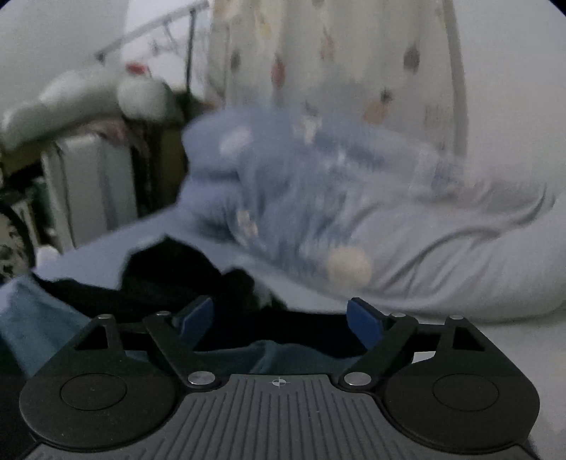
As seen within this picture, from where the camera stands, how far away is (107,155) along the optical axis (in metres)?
0.758

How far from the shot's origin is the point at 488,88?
0.607 m

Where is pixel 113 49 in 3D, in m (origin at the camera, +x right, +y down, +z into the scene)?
(-1.136, -1.264, 1.187)

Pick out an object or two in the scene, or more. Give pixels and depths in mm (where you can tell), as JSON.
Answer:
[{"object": "rumpled duvet", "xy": [353, 226], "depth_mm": 445}, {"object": "blue-grey shirt", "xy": [283, 356]}, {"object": "black garment", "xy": [169, 279]}]

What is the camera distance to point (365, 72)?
796 mm

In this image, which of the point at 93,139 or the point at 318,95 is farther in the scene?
the point at 318,95

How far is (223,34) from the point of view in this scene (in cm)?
94.8

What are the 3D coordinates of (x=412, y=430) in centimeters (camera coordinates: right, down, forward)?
(2.5, 3.7, 3.7)

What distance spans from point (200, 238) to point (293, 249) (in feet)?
0.806

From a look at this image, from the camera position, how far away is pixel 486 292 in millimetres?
333

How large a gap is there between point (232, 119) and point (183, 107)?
53.6cm

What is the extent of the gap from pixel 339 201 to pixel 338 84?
641mm

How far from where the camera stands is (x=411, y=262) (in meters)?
0.392

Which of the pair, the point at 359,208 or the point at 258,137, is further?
the point at 258,137

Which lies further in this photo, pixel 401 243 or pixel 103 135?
pixel 103 135

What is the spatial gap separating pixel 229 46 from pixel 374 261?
1.116m

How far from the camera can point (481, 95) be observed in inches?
24.93

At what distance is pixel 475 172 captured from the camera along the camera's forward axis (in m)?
0.500
